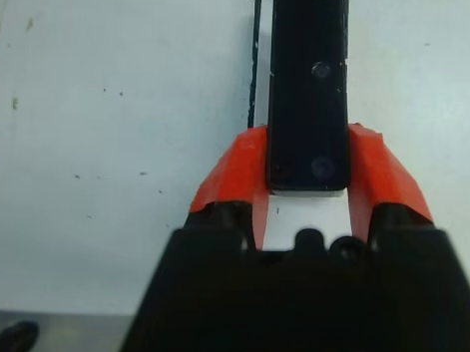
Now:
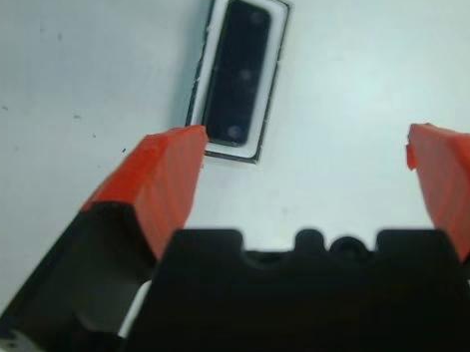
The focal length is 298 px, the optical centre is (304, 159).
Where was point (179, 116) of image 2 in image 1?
hidden
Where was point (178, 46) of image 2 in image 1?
[230, 79]
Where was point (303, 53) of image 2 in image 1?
[372, 52]
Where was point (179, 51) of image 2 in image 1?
[231, 84]
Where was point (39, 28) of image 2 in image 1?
[101, 92]
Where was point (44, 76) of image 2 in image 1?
[109, 137]
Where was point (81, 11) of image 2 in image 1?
[136, 67]
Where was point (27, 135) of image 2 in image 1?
[98, 199]
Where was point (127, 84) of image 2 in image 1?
[185, 129]
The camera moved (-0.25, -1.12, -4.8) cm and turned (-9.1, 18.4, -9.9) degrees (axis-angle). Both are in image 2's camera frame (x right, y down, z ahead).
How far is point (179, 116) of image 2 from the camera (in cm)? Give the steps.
Same point in image 1: hidden, so can't triangulate
Estimated depth ~ 19.7 cm
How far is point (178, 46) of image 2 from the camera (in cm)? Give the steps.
Same point in image 1: (230, 79)
Lens distortion: small
With the camera's turn undone = (230, 79) rotated by (9.1, -18.4, 9.9) degrees = (130, -15)
Disparity in y = -15 - 46 = -61 px
Pixels from centre = -15 - 159 = -174 px
Depth = (focal length * move down - pixels from centre * move ahead) / disparity = (298 * (-1.12) - (-174) * (-4.8)) / (-61) = (-333.76 - 835.2) / (-61) = -1168.96 / (-61) = 19.2 cm
